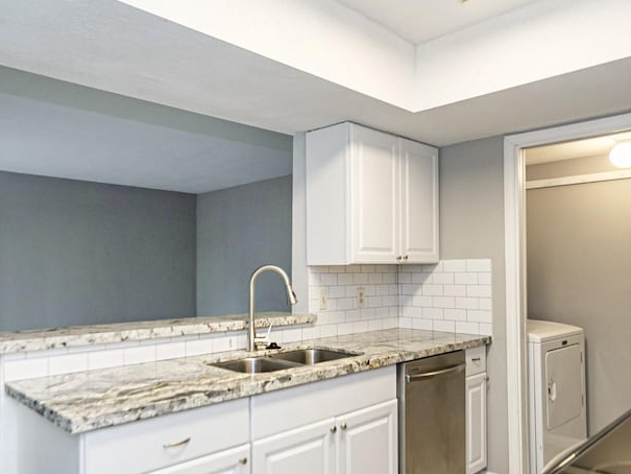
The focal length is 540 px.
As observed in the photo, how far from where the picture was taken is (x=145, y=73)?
215 cm

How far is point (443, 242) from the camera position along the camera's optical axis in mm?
3566

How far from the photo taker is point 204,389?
1.80 meters

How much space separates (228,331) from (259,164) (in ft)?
10.2

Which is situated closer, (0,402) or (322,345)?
(0,402)

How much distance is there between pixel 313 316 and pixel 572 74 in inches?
68.0

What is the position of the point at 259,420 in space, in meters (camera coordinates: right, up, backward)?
(-0.21, -0.68, -1.97)

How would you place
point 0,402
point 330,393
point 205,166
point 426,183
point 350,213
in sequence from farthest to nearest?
point 205,166, point 426,183, point 350,213, point 330,393, point 0,402

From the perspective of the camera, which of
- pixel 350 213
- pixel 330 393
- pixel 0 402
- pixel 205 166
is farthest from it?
pixel 205 166

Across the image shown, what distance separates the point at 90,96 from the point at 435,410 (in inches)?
106

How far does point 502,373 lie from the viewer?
10.7 ft

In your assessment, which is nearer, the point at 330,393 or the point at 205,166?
the point at 330,393

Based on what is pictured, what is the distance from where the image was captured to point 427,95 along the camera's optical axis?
2712 millimetres

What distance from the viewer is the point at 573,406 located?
3.71m

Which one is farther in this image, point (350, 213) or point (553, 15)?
point (350, 213)

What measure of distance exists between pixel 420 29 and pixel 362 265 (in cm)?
148

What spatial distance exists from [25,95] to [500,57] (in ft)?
8.55

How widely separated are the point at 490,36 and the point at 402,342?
5.25 ft

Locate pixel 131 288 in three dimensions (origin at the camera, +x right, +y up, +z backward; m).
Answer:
(-2.31, -0.65, -6.56)

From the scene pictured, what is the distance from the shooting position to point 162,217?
22.9 ft

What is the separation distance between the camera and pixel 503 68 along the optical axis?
2.45 meters

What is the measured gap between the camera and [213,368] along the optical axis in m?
2.21

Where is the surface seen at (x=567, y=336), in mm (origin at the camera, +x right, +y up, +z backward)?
(1667, -665, -3670)
